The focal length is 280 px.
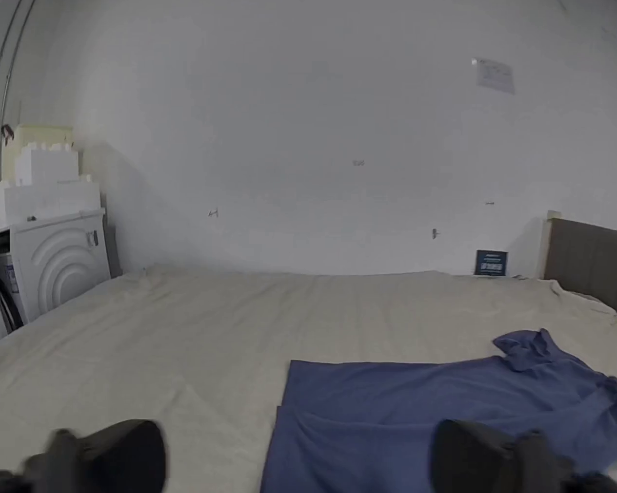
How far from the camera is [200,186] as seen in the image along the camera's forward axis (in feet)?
3.963

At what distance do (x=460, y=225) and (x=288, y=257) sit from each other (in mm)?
773

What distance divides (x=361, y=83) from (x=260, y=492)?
131.8cm

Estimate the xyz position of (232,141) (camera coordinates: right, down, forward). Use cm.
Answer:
(-32.8, -47.7, 116.0)

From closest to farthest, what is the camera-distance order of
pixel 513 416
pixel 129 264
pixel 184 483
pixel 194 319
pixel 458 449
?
1. pixel 458 449
2. pixel 184 483
3. pixel 513 416
4. pixel 194 319
5. pixel 129 264

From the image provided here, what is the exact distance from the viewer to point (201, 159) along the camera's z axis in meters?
1.187

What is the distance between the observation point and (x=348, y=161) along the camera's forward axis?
3.688 feet

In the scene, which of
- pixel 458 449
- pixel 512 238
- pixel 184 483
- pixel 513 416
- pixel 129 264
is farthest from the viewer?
pixel 129 264

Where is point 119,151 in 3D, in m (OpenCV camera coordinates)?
(-0.996, -0.556, 1.220)

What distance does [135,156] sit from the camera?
47.85 inches

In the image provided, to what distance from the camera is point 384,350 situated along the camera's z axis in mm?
517

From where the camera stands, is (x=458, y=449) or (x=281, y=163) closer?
(x=458, y=449)

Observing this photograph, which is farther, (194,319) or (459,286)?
(459,286)

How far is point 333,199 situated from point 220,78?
777mm

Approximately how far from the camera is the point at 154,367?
1.435ft

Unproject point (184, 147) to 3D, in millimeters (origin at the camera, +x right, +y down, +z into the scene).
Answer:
(-572, -488, 1185)

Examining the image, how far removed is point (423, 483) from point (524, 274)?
1.290 meters

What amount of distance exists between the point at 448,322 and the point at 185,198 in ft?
3.898

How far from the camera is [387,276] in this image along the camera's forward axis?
1.052 meters

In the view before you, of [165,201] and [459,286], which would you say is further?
[165,201]

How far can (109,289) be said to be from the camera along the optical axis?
0.904 metres

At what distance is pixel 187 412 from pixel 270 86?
1.227 m

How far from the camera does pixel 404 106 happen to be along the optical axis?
1057 millimetres
